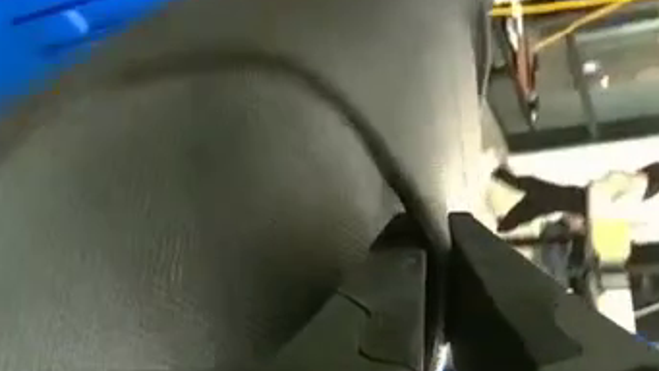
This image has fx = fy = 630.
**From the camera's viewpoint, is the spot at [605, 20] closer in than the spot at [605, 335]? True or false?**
False

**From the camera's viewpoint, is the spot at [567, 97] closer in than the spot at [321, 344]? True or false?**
False

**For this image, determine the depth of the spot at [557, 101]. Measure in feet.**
The range from the camera to the spot at [557, 101] is 17.1 ft.

